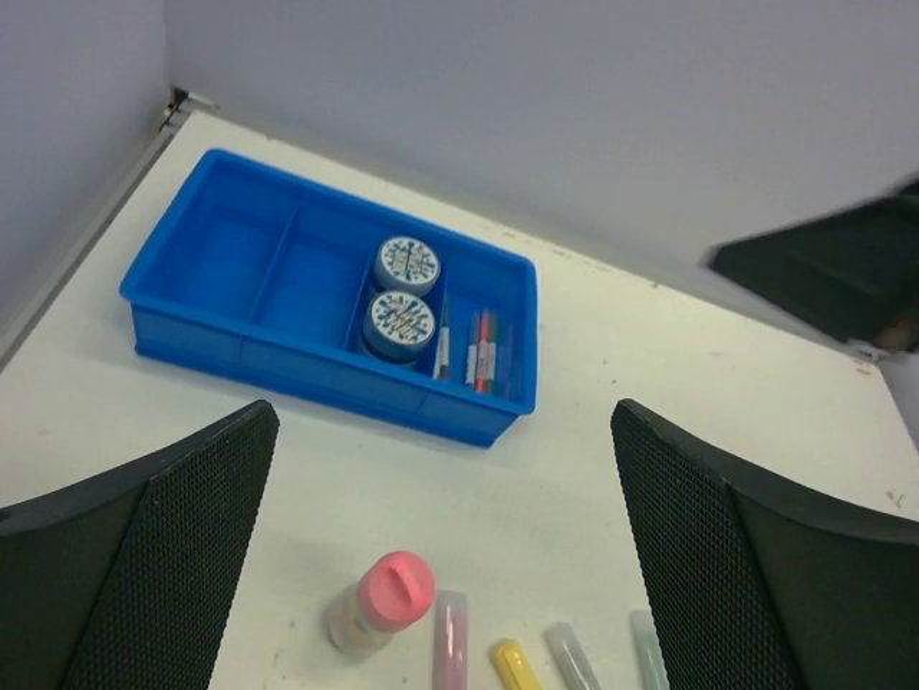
Input: From the jaws, how far left or right is the yellow marker? [centimetres] Reply in plain English.
Output: 4.0cm to the right, more or less.
Input: Question for the scene: gripper goes 1cm ahead in its facing direction — is the yellow marker still beyond it?
Output: yes
